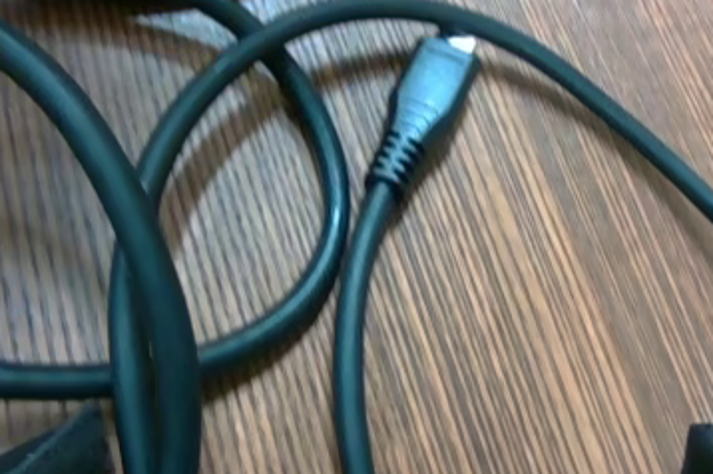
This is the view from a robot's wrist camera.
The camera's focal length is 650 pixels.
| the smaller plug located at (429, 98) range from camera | 135 mm. |
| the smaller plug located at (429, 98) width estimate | 15 mm. |
